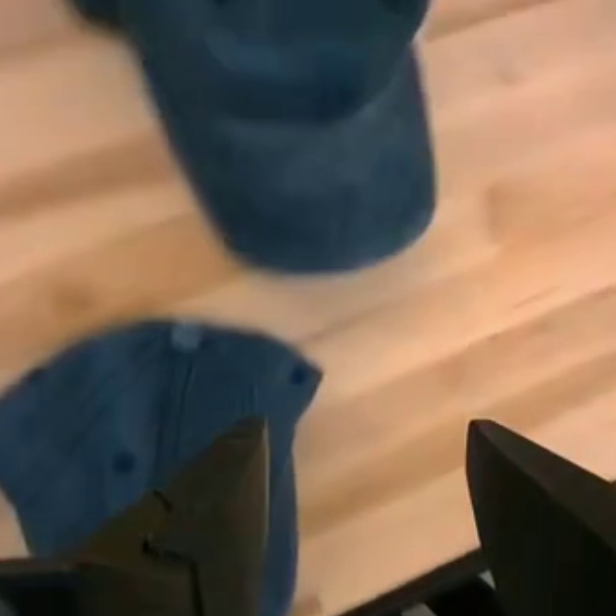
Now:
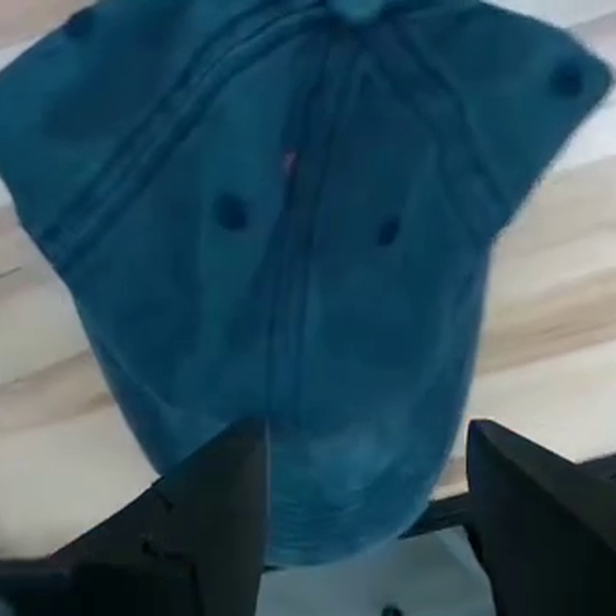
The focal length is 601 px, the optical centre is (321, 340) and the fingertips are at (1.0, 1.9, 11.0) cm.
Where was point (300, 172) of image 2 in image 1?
[164, 433]
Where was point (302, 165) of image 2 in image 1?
[164, 429]
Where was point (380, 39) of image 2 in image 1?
[201, 357]
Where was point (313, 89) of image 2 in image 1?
[166, 390]
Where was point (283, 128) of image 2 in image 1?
[150, 412]
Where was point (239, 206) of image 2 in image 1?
[127, 459]
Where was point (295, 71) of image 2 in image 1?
[154, 383]
